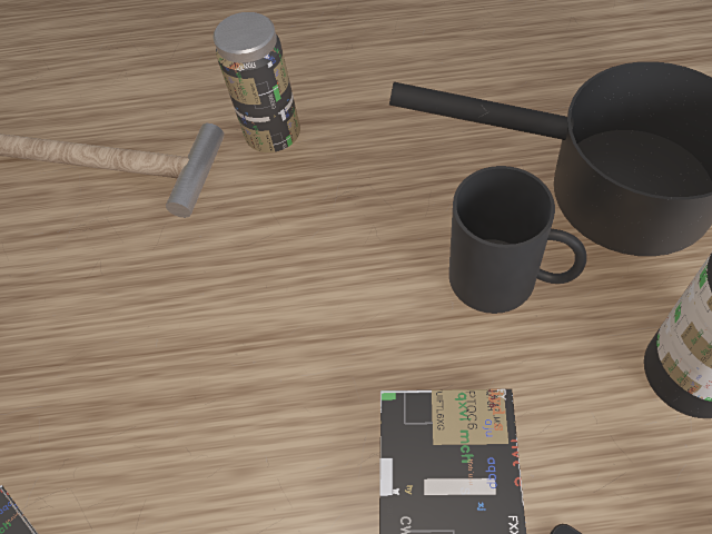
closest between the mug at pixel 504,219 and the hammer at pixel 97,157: the mug
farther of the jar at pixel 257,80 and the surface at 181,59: the surface at 181,59
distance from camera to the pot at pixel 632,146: 27.5 inches
